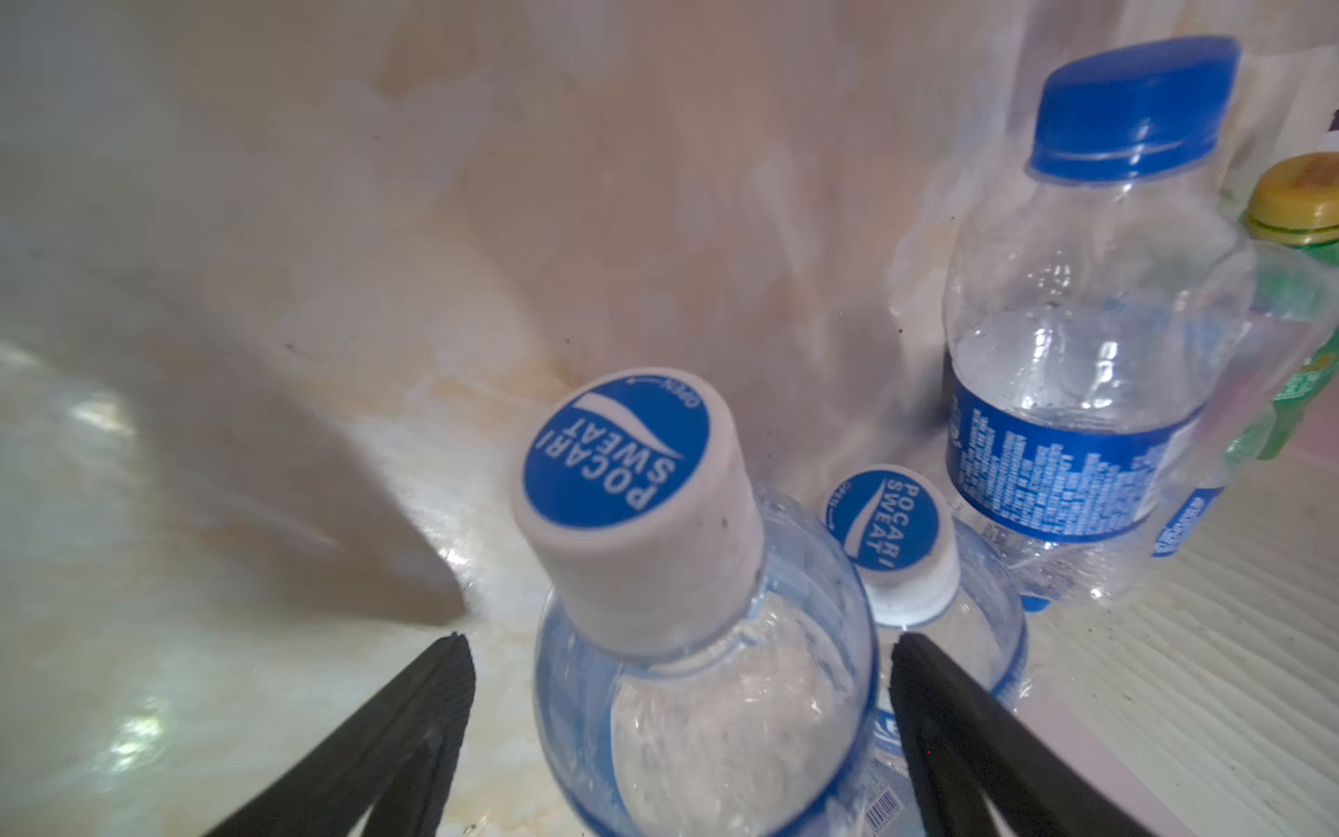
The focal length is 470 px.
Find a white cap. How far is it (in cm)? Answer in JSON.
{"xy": [634, 510], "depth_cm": 5.0}
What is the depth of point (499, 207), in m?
0.070
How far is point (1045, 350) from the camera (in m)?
0.117
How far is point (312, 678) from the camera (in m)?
0.090
